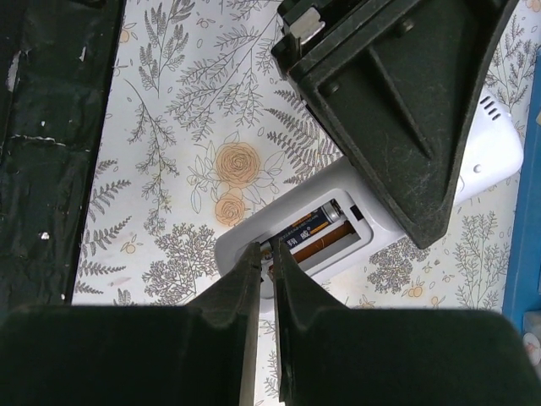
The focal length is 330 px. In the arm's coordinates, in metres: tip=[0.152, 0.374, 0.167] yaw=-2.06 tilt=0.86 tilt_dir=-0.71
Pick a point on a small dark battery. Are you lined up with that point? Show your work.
Small dark battery: at (325, 215)
Going straight down, the gripper lands at: (266, 248)
Offset right in the picture ≈ 0.025 m
Offset up in the picture ≈ 0.015 m
Picture right, in the arm's axes = (cos(yaw), sin(yaw)) = (cos(-2.06), sin(-2.06)) = (-0.470, -0.883)
Picture up, in the arm's axes = (-sin(yaw), cos(yaw)) = (0.883, -0.470)
Move = offset right × picture right + offset up × picture up = 0.025 × (-0.470, -0.883) + 0.015 × (0.883, -0.470) = (0.001, -0.029) m
Goal = tip + move = (0.152, 0.374) + (0.001, -0.029) = (0.153, 0.345) m
Length of the move = √(0.001² + (-0.029)²) = 0.029 m
Lined up (within 0.02 m)? 0.029 ≥ 0.02, so no
